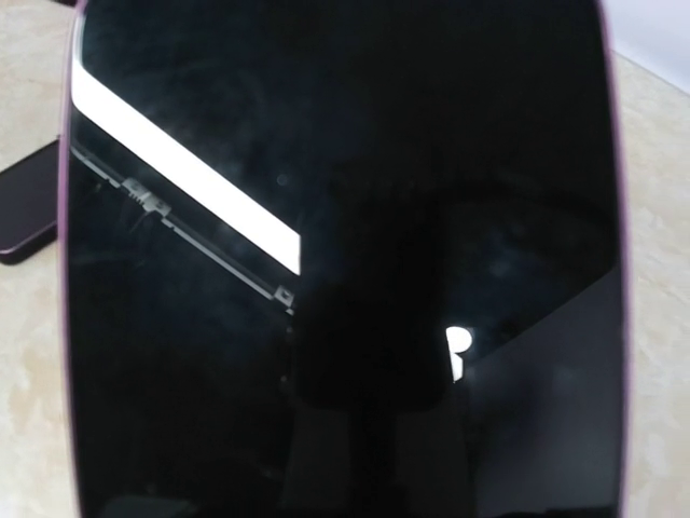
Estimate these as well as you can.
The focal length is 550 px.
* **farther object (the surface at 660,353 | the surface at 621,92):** the surface at 621,92
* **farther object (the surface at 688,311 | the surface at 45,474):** the surface at 688,311
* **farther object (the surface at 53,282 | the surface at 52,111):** the surface at 52,111
